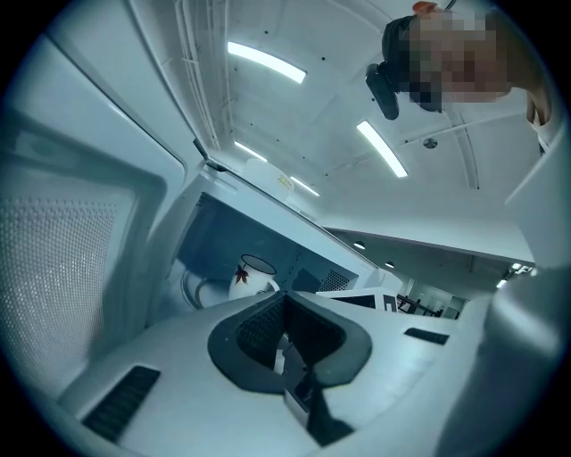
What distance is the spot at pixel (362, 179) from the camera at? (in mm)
3596 millimetres or so.
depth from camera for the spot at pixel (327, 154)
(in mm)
3612 millimetres, roughly.
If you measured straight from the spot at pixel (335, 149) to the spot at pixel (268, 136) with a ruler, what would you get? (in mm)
About 2315 millimetres, straight-line.
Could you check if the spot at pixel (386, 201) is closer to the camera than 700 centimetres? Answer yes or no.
yes
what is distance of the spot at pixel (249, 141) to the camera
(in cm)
The spot at pixel (249, 141) sits about 483.4 centimetres away.
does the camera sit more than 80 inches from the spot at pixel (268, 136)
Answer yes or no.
yes
